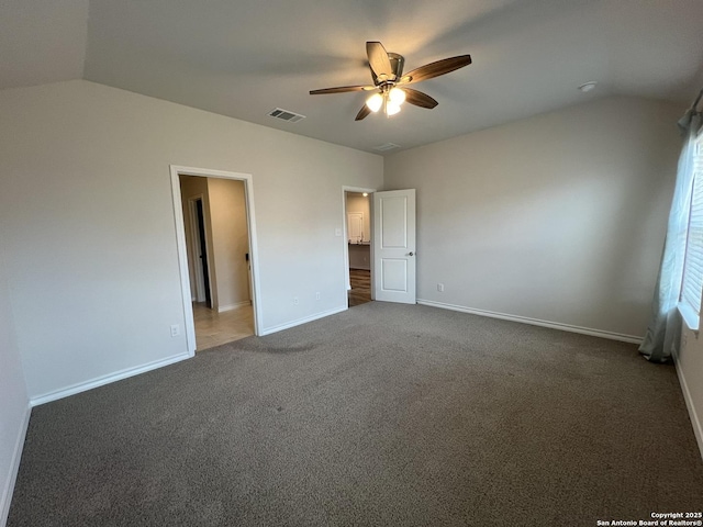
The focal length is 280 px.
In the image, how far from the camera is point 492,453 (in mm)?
1690

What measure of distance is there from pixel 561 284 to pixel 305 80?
148 inches

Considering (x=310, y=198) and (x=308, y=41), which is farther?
(x=310, y=198)

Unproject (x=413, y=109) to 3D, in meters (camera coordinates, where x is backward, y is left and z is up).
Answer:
(-3.17, -0.70, 1.75)

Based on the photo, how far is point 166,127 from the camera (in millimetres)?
2828

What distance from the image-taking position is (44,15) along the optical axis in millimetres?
1579

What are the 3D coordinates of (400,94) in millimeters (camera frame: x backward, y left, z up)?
(-2256, -393, 1356)

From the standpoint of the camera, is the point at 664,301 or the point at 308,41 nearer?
the point at 308,41

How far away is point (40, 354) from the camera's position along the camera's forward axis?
231 centimetres

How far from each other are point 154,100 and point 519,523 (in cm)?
414

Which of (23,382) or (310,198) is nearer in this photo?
(23,382)

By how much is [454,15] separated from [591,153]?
8.36ft

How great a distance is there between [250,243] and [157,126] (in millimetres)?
1505

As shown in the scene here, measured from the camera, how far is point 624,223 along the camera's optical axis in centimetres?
306

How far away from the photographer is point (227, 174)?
3293 millimetres

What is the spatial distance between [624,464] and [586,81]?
122 inches

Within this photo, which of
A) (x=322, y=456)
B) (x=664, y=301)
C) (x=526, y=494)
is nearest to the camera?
(x=526, y=494)

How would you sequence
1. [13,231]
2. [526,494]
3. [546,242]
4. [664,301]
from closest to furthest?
[526,494] < [13,231] < [664,301] < [546,242]

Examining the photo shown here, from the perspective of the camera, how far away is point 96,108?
2.44m

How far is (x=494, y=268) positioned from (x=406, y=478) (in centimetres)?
329

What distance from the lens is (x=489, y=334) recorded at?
353 centimetres

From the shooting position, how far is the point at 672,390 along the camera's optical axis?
7.42 ft

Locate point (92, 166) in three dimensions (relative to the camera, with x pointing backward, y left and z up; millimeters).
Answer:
(-2451, 2261, 850)
